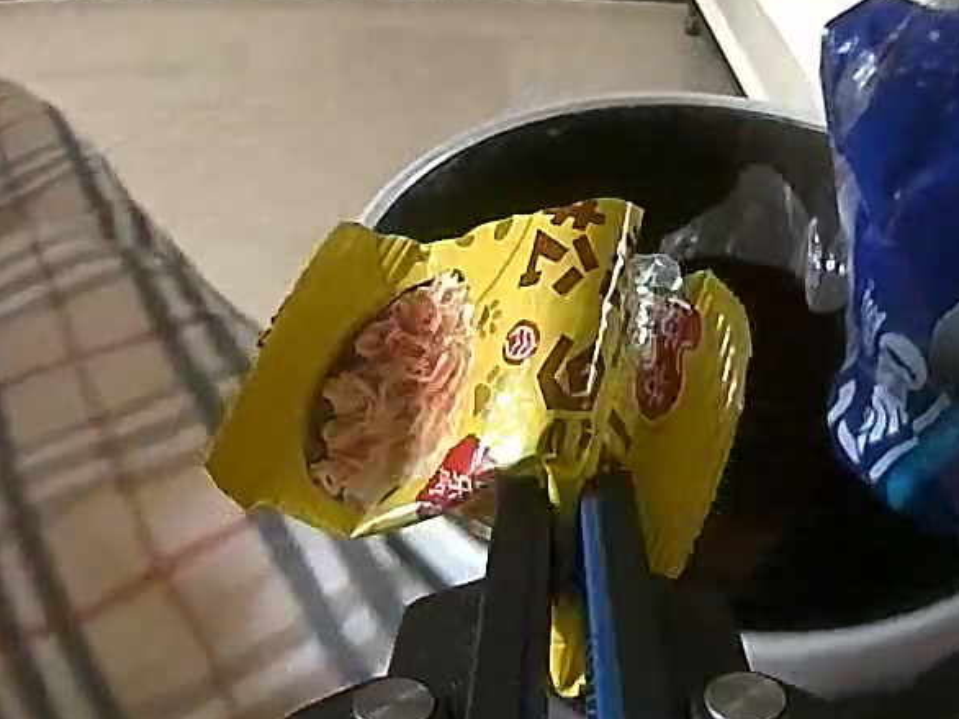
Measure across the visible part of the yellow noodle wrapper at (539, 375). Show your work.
Actual size: about 6.3 cm
Edges: (262, 341), (741, 401)
Size in pixels = sqrt((741 - 262)^2 + (401 - 341)^2) = 483 px
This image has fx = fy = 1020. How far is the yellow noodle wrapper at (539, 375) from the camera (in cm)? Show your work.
Distance from the camera = focal length * actual size / size in pixels = 1020 * 6.3 / 483 = 13.3 cm
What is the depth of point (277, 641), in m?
0.14
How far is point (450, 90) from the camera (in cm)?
131.9
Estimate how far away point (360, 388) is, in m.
0.13
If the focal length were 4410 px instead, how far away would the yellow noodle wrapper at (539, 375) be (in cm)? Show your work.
Distance from the camera = focal length * actual size / size in pixels = 4410 * 6.3 / 483 = 57.5 cm
